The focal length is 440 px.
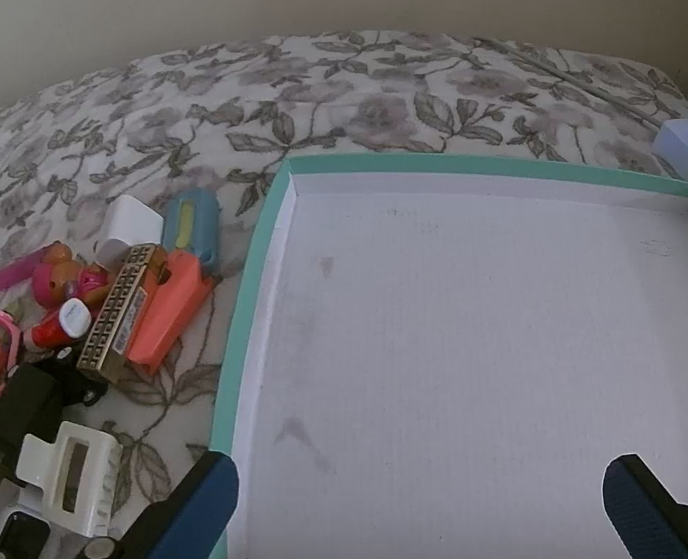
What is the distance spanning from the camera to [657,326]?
20.2cm

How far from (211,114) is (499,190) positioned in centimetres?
26.6

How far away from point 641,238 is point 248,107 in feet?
1.098

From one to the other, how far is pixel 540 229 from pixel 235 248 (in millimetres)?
189

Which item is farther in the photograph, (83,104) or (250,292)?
(83,104)

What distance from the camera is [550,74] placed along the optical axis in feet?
1.261

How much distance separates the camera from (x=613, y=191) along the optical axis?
25.3 cm

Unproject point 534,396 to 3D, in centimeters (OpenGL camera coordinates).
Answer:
(9.0, -5.5, -19.0)

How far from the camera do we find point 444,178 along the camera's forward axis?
0.269m

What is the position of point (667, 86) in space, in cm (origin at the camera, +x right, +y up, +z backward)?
(36.6, 24.6, -38.3)

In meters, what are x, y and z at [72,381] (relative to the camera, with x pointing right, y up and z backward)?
(-0.150, -0.049, -0.203)

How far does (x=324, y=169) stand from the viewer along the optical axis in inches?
10.73

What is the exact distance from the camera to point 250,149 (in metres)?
0.333

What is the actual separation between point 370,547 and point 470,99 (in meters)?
0.345

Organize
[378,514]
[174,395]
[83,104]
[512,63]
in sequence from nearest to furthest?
[378,514], [174,395], [512,63], [83,104]

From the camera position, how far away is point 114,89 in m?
0.467

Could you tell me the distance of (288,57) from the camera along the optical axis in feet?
1.432

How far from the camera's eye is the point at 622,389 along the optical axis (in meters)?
0.184

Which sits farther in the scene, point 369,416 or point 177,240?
point 177,240

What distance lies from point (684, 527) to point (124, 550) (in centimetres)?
10.6

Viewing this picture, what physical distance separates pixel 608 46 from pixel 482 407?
514 millimetres

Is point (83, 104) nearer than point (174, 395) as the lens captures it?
No

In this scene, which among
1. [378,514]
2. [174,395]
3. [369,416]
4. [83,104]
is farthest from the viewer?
[83,104]
